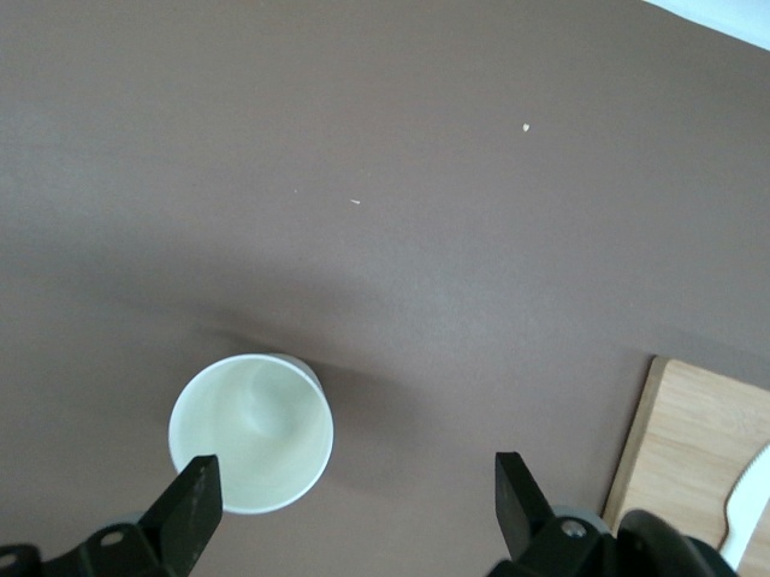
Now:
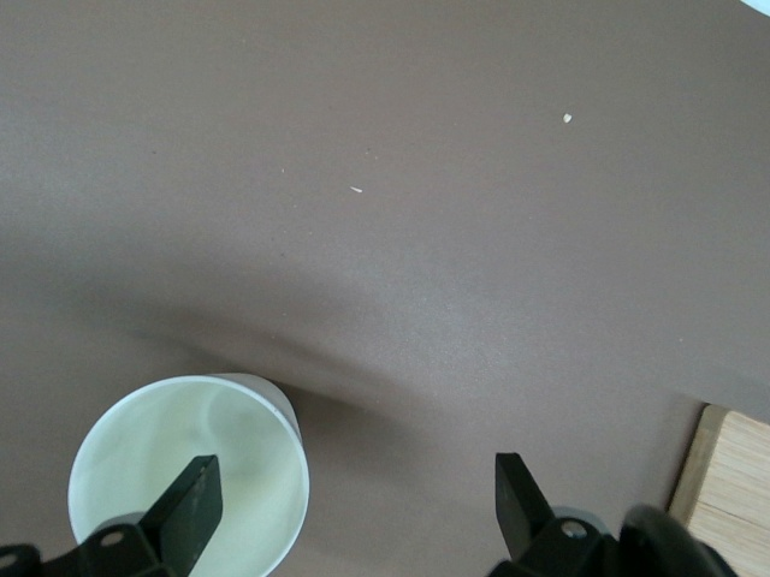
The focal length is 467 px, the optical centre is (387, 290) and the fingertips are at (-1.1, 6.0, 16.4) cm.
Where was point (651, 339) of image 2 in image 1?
[606, 305]
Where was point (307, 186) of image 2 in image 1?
[316, 201]
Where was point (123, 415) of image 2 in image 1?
[196, 387]
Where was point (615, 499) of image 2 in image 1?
[582, 437]
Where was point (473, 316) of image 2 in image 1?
[456, 297]
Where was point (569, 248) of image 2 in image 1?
[533, 235]
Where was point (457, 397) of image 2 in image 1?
[448, 362]
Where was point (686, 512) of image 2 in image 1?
[637, 442]
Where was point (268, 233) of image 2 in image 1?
[287, 242]
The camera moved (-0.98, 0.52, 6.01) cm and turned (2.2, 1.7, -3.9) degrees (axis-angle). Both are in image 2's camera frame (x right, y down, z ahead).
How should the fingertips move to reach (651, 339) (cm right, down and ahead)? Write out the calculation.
Match in image 1: (606, 305)
Lens distortion: small
Without the rotation = (606, 305) rotated by (-2.2, -1.7, 3.9) degrees = (588, 337)
Shift in x = 588 - 651 = -63 px
Pixels from centre = 588 - 387 = 201 px
Depth = (focal length × move right - pixels from centre × move ahead) / shift = (467 × (-0.98) - 201 × 6.01) / (-63) = (-457.66 - 1208.01) / (-63) = -1665.67 / (-63) = 26.4 cm
Right of the camera = (x - centre x) × depth / focal length = (651 - 387) × 26.4 / 467 = 14.9 cm
Down from the camera = (y - centre y) × depth / focal length = (339 - 290) × 26.4 / 467 = 2.8 cm
From the fingertips = (right, down, depth) - fingertips = (14.9, 2.8, 26.4) - (-1.1, 6.0, 16.4) = (16.0, -3.2, 10.0) cm
Is that point where the fingertips would close? no
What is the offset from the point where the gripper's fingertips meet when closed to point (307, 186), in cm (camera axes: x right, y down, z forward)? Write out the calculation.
Match in image 1: (316, 201)
Lens distortion: small
Without the rotation = (316, 201) rotated by (-2.2, -1.7, 3.9) degrees = (308, 214)
Shift in y = 214 - 186 = 28 px
Pixels from centre = 214 - 290 = -76 px
Depth = (focal length × move down - pixels from centre × move ahead) / shift = (467 × 0.52 - (-76) × 6.01) / 28 = (242.84 - (-456.76)) / 28 = 699.6 / 28 = 25.0 cm
Right of the camera = (x - centre x) × depth / focal length = (307 - 387) × 25.0 / 467 = -4.3 cm
Down from the camera = (y - centre y) × depth / focal length = (186 - 290) × 25.0 / 467 = -5.6 cm
From the fingertips = (right, down, depth) - fingertips = (-4.3, -5.6, 25.0) - (-1.1, 6.0, 16.4) = (-3.2, -11.6, 8.6) cm
Is that point where the fingertips would close? no
